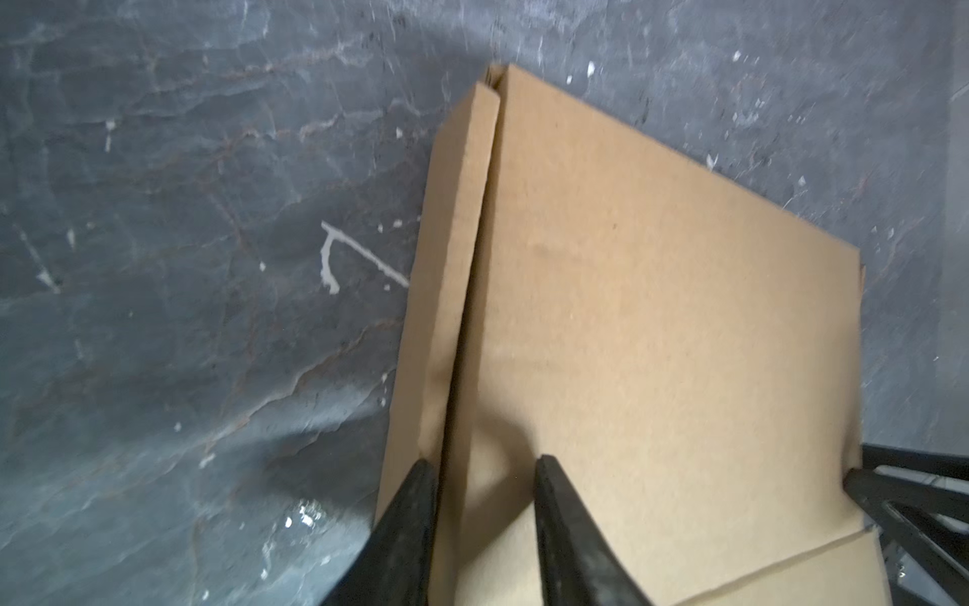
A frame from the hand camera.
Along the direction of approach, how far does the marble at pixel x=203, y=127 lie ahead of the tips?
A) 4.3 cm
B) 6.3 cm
B) 6.3 cm

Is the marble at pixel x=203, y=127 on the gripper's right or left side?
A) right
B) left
B) left

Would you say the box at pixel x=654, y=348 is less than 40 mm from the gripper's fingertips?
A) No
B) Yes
A) No

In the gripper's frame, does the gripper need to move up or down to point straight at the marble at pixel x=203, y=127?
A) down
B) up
B) up

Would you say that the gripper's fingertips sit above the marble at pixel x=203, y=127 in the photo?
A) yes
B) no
B) no

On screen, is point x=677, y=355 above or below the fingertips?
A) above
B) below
A) above

